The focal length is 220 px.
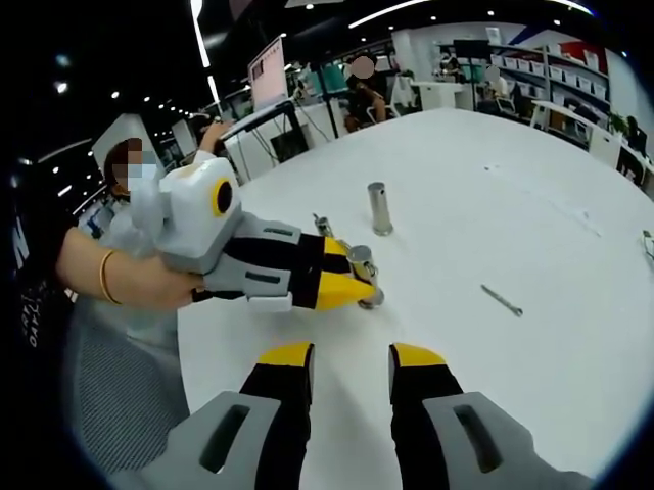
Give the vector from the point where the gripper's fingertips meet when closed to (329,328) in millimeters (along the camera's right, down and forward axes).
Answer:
(-15, 13, 66)

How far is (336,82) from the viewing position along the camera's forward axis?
138.5cm

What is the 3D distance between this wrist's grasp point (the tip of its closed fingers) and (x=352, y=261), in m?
0.060

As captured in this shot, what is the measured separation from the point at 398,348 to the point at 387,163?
1.280ft

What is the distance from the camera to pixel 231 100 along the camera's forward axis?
354.8 centimetres

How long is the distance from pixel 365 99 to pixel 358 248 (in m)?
2.388

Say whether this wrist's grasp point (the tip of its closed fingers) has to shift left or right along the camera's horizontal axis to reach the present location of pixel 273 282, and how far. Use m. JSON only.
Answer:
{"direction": "left", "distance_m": 0.053}

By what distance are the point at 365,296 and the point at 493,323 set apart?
0.396ft

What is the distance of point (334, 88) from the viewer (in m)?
1.423

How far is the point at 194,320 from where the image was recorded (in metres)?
0.233

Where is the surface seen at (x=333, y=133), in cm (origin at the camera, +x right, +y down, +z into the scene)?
(-7.4, -113.6, 191.4)

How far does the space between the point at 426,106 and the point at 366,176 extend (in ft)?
11.050

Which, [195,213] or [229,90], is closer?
[195,213]

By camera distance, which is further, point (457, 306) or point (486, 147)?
point (486, 147)

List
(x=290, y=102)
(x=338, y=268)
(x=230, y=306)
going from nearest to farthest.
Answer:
1. (x=338, y=268)
2. (x=230, y=306)
3. (x=290, y=102)

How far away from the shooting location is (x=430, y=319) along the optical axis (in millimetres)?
172

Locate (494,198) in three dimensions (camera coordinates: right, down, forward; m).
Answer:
(0.232, -0.076, 0.262)

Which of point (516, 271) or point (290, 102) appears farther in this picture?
point (290, 102)

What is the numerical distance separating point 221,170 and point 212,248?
5.3 cm

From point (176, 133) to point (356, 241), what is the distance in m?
5.614

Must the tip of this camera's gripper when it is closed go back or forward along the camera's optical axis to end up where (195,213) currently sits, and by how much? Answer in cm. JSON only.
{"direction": "back", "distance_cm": 1.9}

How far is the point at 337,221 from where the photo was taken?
30.8cm

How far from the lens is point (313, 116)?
1798 mm

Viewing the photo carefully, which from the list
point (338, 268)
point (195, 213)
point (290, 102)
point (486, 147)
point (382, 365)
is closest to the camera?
point (195, 213)

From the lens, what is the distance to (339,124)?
6.480 feet

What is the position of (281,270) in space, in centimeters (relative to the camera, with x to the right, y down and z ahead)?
(-4.4, 1.6, 15.3)

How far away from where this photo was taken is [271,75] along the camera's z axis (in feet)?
1.712
